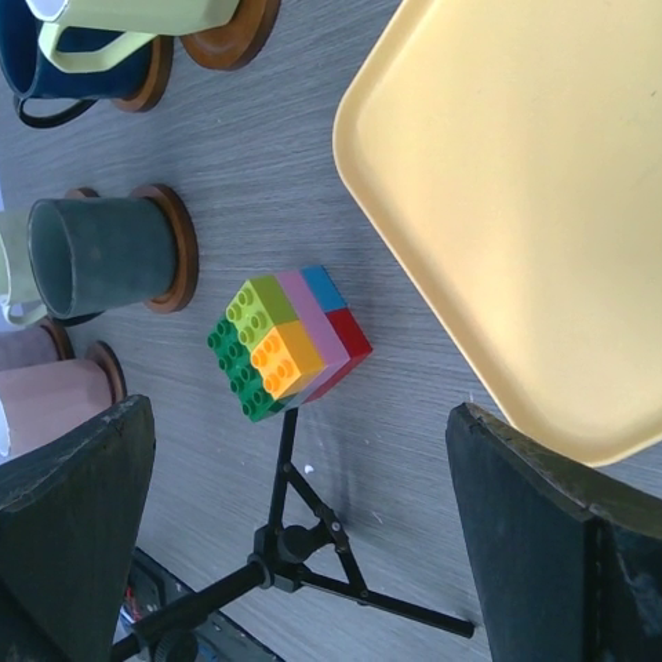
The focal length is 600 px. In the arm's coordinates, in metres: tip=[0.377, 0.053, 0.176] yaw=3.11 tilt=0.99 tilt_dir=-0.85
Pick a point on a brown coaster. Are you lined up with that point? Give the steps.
Brown coaster: pixel (222, 47)
Where the gripper would land if lowered straight down: (574, 322)
Error right in the picture ≈ -0.231 m
Error up in the picture ≈ 0.150 m
Picture right, in the arm's axes = (cos(yaw), sin(yaw)) = (cos(3.11), sin(3.11)) = (-1.000, 0.032)
Picture up, in the arm's axes = (-sin(yaw), cos(yaw)) = (-0.032, -1.000)
Move = error right × picture right + error up × picture up = -0.231 × (-1.000, 0.032) + 0.150 × (-0.032, -1.000) = (0.226, -0.157) m
New position = tip + move = (0.377, 0.053) + (0.226, -0.157) = (0.603, -0.104) m
Length of the move = √(0.226² + (-0.157)²) = 0.275 m
Lined up (within 0.02 m)? 0.275 ≥ 0.02, so no
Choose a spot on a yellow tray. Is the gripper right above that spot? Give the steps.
Yellow tray: pixel (621, 162)
Where the gripper would land if lowered straight down: (574, 322)
Error right in the picture ≈ 0.014 m
Error up in the picture ≈ 0.067 m
Picture right, in the arm's axes = (cos(yaw), sin(yaw)) = (cos(3.11), sin(3.11)) = (-1.000, 0.032)
Picture up, in the arm's axes = (-sin(yaw), cos(yaw)) = (-0.032, -1.000)
Move = error right × picture right + error up × picture up = 0.014 × (-1.000, 0.032) + 0.067 × (-0.032, -1.000) = (-0.016, -0.067) m
New position = tip + move = (0.377, 0.053) + (-0.016, -0.067) = (0.361, -0.014) m
Length of the move = √((-0.016)² + (-0.067)²) = 0.069 m
Lined up (within 0.02 m)? 0.069 ≥ 0.02, so no
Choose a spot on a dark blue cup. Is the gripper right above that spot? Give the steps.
Dark blue cup: pixel (36, 82)
Where the gripper would land if lowered straight down: (574, 322)
Error right in the picture ≈ -0.342 m
Error up in the picture ≈ 0.134 m
Picture right, in the arm's axes = (cos(yaw), sin(yaw)) = (cos(3.11), sin(3.11)) = (-1.000, 0.032)
Picture up, in the arm's axes = (-sin(yaw), cos(yaw)) = (-0.032, -1.000)
Move = error right × picture right + error up × picture up = -0.342 × (-1.000, 0.032) + 0.134 × (-0.032, -1.000) = (0.338, -0.145) m
New position = tip + move = (0.377, 0.053) + (0.338, -0.145) = (0.715, -0.092) m
Length of the move = √(0.338² + (-0.145)²) = 0.368 m
Lined up (within 0.02 m)? 0.368 ≥ 0.02, so no
